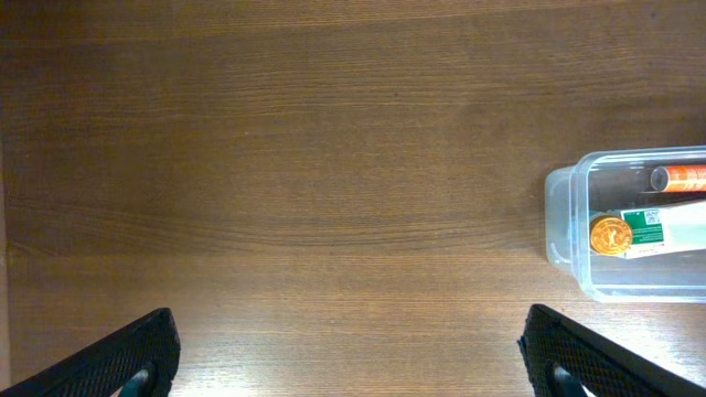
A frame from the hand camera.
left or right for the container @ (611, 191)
right

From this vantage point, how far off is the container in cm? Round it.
40

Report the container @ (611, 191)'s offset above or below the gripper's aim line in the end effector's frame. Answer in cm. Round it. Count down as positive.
10

